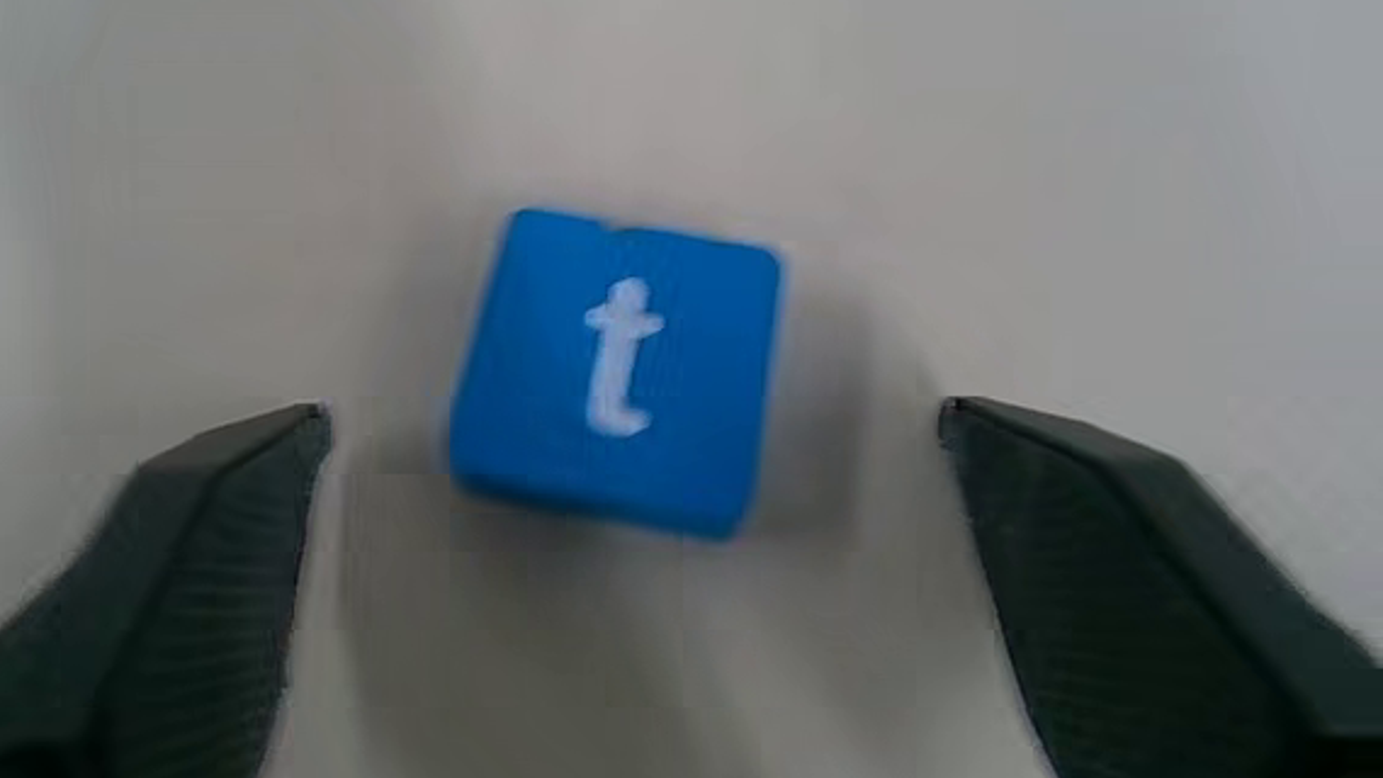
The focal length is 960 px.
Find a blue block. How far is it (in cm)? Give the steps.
Location: (613, 387)
Edges: (472, 344), (763, 397)
Size in pixels = √((763 − 472)² + (397 − 344)²) = 296 px
Actual size ≈ 3.2 cm
Distance from the camera = focal length × actual size ÷ size in pixels = 960 × 3.2 ÷ 296 = 10.4 cm
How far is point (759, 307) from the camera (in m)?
0.106
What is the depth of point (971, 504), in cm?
9.7
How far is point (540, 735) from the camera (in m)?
0.103
